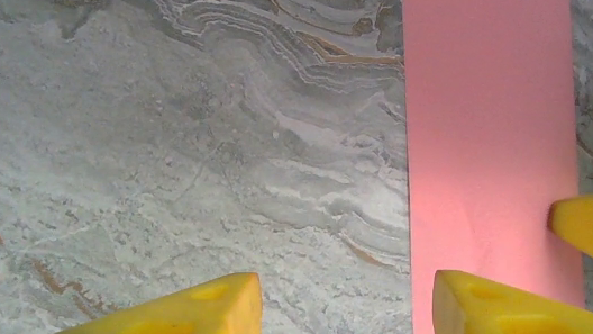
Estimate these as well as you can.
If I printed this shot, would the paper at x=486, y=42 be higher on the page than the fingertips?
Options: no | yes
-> yes
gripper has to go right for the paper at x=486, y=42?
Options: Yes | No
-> Yes
